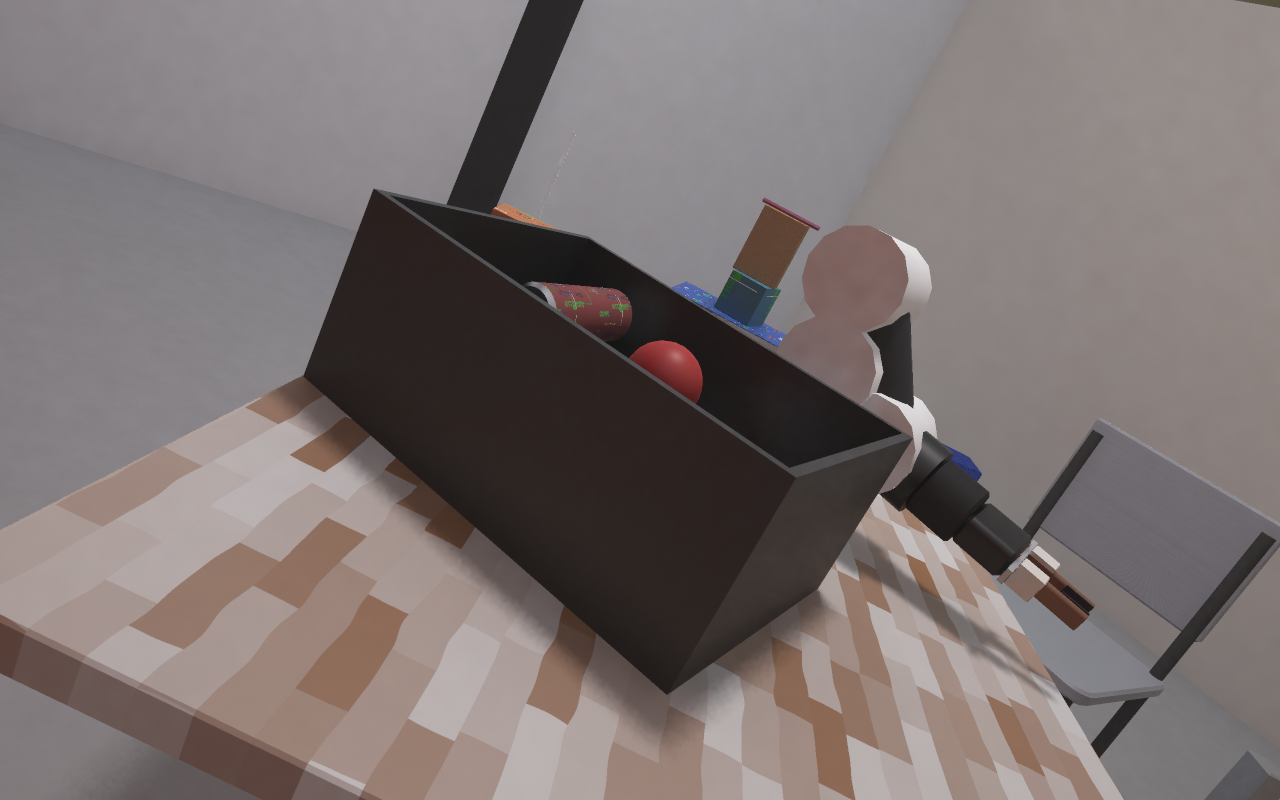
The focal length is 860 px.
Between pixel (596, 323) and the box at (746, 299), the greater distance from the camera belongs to the box at (746, 299).
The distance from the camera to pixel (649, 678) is 22.1 inches.
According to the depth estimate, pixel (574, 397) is 22.9 inches from the camera.
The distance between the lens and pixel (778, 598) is 26.7 inches.
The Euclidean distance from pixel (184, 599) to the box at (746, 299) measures 31.4 inches.
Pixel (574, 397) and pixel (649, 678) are 7.5 inches apart.
